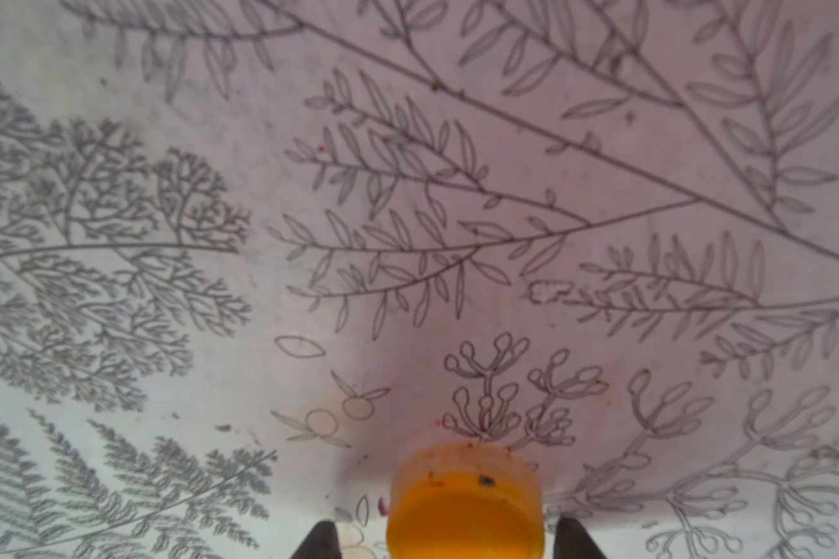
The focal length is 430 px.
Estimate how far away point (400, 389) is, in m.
0.08
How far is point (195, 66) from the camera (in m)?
0.06
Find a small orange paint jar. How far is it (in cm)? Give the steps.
Position in the image: (466, 523)
Edges: (388, 518), (542, 518)
Apparent span = 542 - 388 = 154 px
Physical span ≈ 2.8 cm
Depth = focal length × physical span / apparent span = 430 × 2.8 / 154 = 7.8 cm
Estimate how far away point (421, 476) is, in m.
0.08
